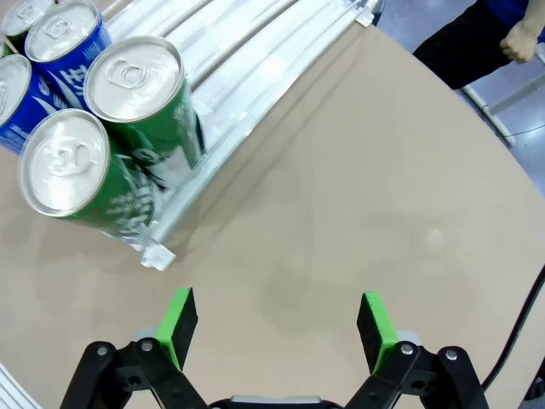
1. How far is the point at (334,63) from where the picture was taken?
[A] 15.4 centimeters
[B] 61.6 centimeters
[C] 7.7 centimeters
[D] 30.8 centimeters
D
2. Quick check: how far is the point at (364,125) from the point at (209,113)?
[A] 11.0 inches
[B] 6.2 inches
B
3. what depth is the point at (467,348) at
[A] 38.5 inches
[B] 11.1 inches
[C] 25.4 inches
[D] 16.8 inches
B
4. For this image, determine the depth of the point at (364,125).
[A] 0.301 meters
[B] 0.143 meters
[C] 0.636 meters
A
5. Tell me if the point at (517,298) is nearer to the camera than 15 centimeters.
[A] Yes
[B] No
B
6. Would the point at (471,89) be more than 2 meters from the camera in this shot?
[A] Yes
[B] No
B
